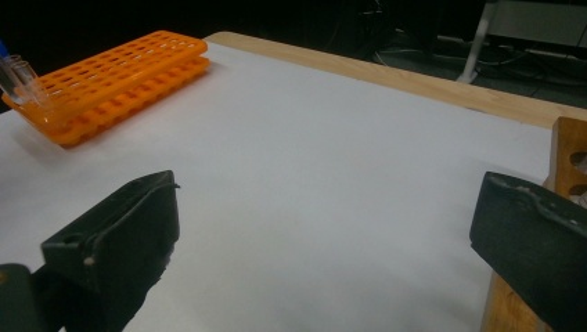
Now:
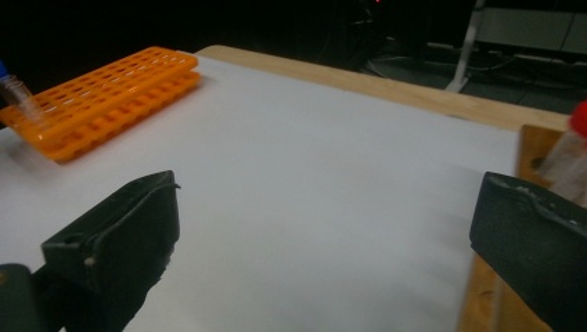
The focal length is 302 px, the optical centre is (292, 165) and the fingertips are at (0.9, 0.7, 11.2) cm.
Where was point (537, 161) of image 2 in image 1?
[579, 155]
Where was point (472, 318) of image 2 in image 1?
[501, 320]
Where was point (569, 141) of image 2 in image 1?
out of view
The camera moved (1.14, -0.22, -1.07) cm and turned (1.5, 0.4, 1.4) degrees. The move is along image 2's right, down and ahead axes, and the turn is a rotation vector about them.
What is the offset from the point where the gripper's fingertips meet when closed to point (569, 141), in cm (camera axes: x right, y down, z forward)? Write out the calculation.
In image 1: out of view, so can't triangulate
Depth ≈ 14.9 cm
Right of the camera = (x - centre x) * depth / focal length = (569 - 292) * 14.9 / 302 = 13.7 cm
Down from the camera = (y - centre y) * depth / focal length = (141 - 165) * 14.9 / 302 = -1.2 cm
Offset = (right, down, depth) - fingertips = (13.7, -1.2, 14.9) - (0.9, 0.7, 11.2) = (12.8, -1.9, 3.7) cm
Would the fingertips close on that exact spot? no
